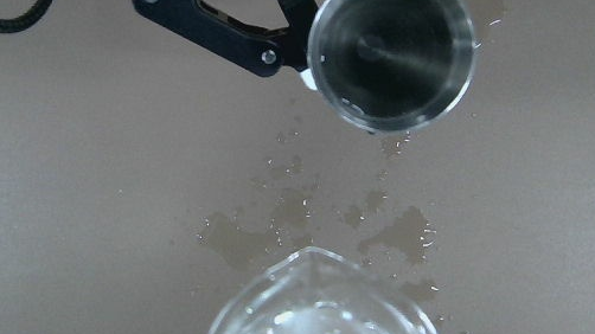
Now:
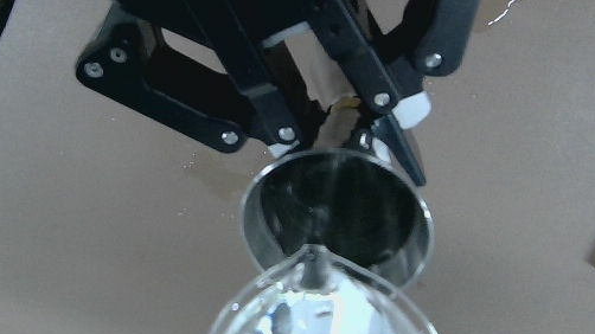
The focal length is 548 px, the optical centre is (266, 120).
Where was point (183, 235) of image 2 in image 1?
[197, 320]
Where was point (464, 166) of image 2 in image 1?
[480, 191]
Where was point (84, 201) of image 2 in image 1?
[86, 296]
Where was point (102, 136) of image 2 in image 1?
[108, 213]
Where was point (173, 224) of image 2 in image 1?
[186, 308]
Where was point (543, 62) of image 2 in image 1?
[529, 76]
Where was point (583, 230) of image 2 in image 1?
out of view
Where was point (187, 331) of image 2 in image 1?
out of view
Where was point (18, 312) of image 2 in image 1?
out of view
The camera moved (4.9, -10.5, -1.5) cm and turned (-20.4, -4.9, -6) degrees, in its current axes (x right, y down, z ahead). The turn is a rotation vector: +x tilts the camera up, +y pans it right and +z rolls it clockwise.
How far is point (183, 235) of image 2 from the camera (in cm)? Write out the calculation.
In image 1: (197, 320)
Lens distortion: small
Without the rotation = (197, 320) rotated by (20.4, 4.9, 6) degrees = (238, 111)
Disparity in y = 111 − 235 = -124 px
Pixels from centre = 111 − 120 = -9 px
Depth = (focal length × move down − pixels from centre × move ahead) ÷ disparity = (548 × (-10.5) − (-9) × (-1.5)) ÷ (-124) = (-5754 − 13.5) ÷ (-124) = -5767.5 ÷ (-124) = 46.5 cm
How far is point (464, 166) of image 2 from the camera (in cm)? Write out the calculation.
In image 1: (480, 191)
Lens distortion: small
Without the rotation = (480, 191) rotated by (20.4, 4.9, 6) degrees = (540, 19)
Disparity in y = 19 − 166 = -147 px
Pixels from centre = 19 − 120 = -101 px
Depth = (focal length × move down − pixels from centre × move ahead) ÷ disparity = (548 × (-10.5) − (-101) × (-1.5)) ÷ (-147) = (-5754 − 151.5) ÷ (-147) = -5905.5 ÷ (-147) = 40.2 cm
